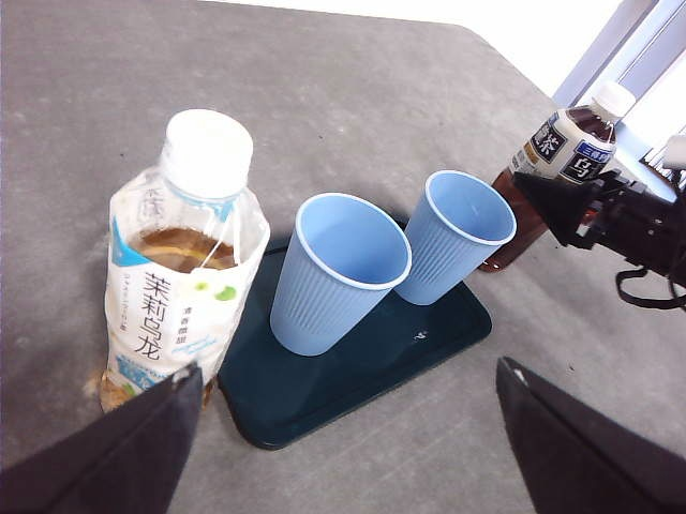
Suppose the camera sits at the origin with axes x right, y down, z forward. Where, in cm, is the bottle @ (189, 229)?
(-6.1, -1.1, 18.4)

